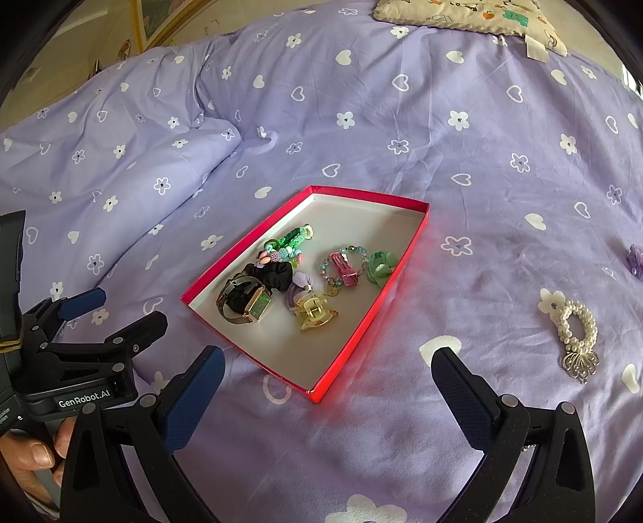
camera-to-spot at [209, 93] distance: 22.3 inches.
camera-to-spot at [276, 479] distance: 4.9 inches.
camera-to-spot at [228, 353] distance: 9.2 inches.
camera-to-spot at [235, 476] distance: 5.0 inches.
camera-to-spot at [316, 313] distance: 8.9 inches.
camera-to-spot at [266, 416] distance: 6.9 inches.
